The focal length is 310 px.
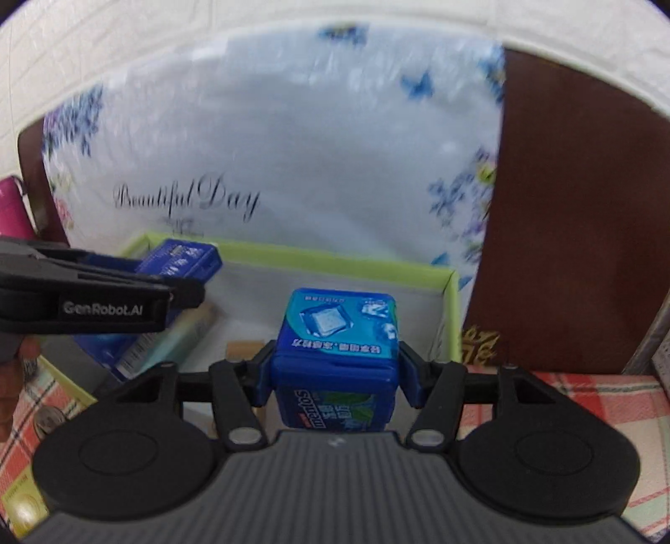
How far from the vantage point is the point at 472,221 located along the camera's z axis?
18.4 centimetres

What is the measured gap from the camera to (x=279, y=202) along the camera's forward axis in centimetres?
21.1

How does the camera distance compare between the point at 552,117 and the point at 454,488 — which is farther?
the point at 552,117

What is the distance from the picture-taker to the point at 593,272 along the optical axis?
0.569 ft

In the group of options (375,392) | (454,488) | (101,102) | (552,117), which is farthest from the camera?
(101,102)

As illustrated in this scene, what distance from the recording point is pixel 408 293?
21.5 centimetres

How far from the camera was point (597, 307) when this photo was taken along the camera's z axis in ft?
0.609

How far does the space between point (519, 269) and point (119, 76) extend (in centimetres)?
36.2

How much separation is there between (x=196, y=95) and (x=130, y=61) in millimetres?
115

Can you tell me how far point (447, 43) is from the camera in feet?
0.433

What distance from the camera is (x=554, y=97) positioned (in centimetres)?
12.8

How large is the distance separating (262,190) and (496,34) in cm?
19.4

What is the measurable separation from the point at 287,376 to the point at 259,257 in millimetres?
141

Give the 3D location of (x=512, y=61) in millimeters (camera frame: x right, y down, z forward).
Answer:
(101, -119, 126)

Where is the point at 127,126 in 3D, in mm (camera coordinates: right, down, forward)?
(-180, -125, 203)

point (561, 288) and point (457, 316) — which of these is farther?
point (561, 288)

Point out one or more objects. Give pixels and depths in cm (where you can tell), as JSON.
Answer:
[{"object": "pink bottle", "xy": [13, 205]}, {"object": "brown headboard", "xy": [578, 218], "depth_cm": 16.0}, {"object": "tablet box", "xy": [180, 260]}, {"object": "green box", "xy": [335, 262], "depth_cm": 21.8}, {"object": "checked cloth", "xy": [586, 402]}]

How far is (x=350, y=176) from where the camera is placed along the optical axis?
0.620 ft
